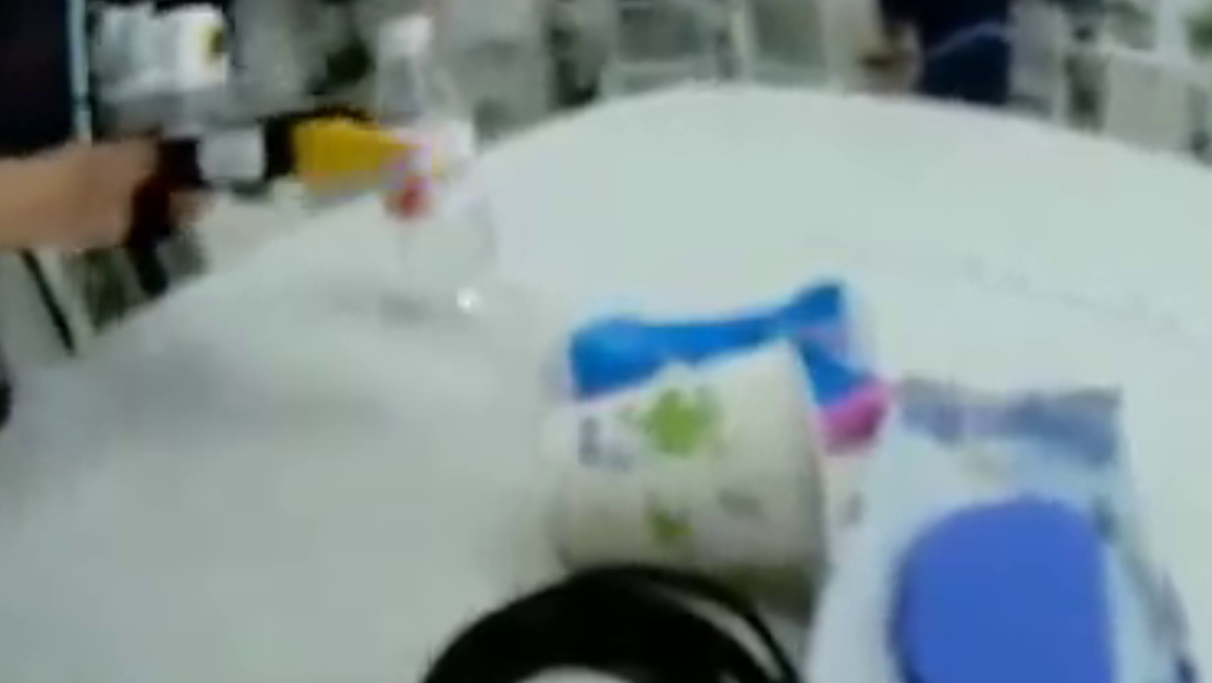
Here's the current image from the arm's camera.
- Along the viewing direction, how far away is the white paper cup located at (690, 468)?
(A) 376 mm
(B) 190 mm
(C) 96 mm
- B
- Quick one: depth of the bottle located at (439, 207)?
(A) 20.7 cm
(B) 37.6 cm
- B
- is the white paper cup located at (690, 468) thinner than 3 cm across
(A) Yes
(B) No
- B
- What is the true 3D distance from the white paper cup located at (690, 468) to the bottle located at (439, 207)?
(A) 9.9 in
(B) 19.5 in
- A
